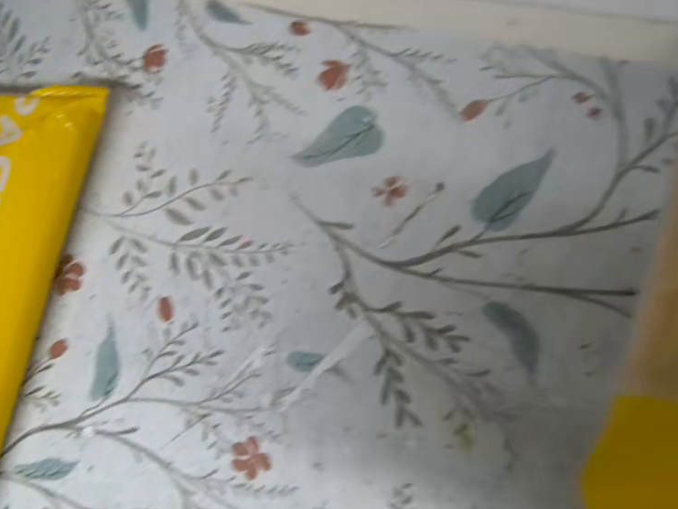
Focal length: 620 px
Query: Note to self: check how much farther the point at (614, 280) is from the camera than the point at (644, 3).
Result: 1.9 inches
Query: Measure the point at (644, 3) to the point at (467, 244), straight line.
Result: 3.2 inches
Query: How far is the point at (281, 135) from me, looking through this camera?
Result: 9.5 inches
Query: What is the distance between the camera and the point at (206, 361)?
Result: 8.7 inches
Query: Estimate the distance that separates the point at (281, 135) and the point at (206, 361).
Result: 3.4 inches
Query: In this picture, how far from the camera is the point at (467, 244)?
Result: 8.7 inches
